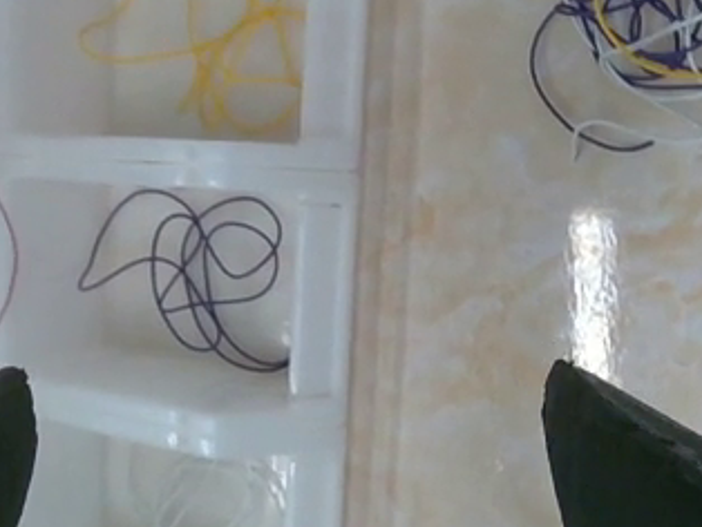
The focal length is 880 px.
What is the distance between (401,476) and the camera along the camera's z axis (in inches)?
17.30

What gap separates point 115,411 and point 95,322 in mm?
93

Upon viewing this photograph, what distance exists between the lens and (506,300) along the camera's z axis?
409 mm

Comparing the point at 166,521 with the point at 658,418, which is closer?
the point at 658,418

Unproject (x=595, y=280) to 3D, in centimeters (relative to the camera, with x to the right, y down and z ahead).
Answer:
(10.7, 0.7, 39.1)

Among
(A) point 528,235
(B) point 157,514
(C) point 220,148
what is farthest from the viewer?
(B) point 157,514

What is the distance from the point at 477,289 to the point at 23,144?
9.14 inches

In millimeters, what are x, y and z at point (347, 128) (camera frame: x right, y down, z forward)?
(-2, -61, 399)

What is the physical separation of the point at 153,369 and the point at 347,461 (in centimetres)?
11.2

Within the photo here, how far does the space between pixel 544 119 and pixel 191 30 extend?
7.68 inches

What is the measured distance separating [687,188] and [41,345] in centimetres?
32.6

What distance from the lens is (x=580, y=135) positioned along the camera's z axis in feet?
1.251

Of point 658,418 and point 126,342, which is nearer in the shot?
point 658,418

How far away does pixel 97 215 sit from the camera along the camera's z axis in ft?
1.620

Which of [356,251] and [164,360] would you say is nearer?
[356,251]

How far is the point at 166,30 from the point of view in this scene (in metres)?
0.471

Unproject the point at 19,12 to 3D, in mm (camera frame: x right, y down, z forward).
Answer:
(-166, -125, 428)

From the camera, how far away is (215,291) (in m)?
0.472

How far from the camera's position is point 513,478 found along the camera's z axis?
41.5 cm

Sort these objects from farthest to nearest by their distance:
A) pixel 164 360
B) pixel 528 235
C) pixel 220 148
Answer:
pixel 164 360, pixel 528 235, pixel 220 148

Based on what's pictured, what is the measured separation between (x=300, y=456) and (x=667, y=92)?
0.751 feet

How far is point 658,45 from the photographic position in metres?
0.349

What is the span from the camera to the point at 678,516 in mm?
99
